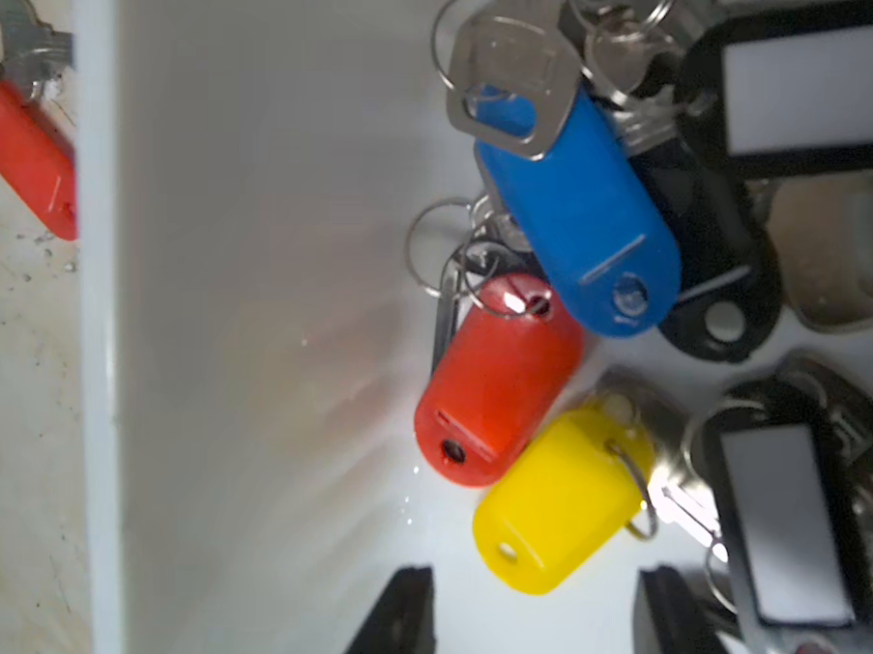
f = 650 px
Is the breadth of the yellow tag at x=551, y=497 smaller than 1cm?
no
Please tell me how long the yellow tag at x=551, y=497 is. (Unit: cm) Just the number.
3.9
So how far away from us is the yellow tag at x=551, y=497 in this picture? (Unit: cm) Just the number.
12.0
